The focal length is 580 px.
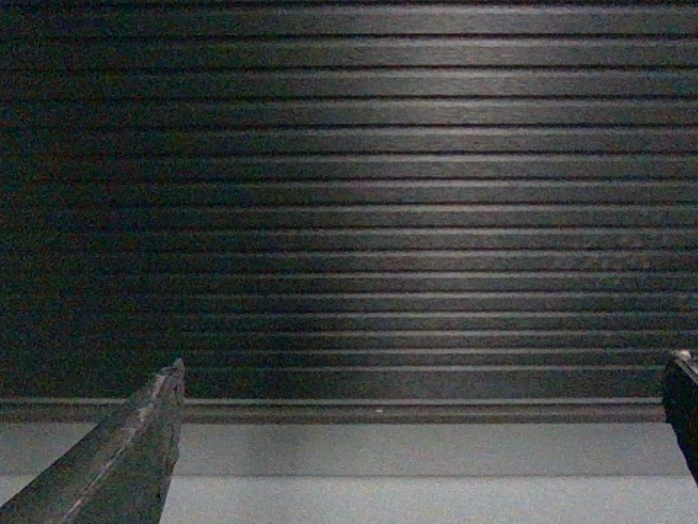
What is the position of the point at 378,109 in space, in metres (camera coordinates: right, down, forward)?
(0.022, -0.113, 0.431)

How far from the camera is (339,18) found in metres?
0.40

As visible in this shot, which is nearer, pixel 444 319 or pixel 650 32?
pixel 650 32

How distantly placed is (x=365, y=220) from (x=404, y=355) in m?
0.15

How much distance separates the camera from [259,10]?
1.315 feet

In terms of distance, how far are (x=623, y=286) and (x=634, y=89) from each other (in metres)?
0.17

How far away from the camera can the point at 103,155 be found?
0.45 m

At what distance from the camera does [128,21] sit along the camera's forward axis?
0.41 metres

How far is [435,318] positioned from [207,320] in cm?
20.7

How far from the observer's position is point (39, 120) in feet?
1.44

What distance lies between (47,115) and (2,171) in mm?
63

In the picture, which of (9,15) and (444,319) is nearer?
(9,15)

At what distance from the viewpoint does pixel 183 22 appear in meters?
0.41

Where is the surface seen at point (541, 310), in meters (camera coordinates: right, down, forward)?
(0.174, 0.044, 0.525)

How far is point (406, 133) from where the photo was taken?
441mm

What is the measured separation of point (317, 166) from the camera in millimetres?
458

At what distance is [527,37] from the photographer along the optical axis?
1.335 feet

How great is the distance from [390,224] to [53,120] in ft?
0.89

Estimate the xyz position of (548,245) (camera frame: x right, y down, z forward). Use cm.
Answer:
(17.0, -1.4, 49.2)

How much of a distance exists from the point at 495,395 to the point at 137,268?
35.2 cm
